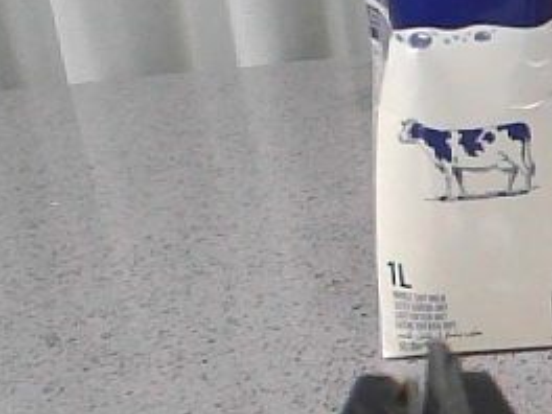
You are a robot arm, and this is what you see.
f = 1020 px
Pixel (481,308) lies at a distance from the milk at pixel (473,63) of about 81 mm.
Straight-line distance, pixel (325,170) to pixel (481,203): 236 mm.
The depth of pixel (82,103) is 753 mm.
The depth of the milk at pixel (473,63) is 276 mm.
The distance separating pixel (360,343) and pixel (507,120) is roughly 102 mm.
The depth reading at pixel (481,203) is 297 mm.
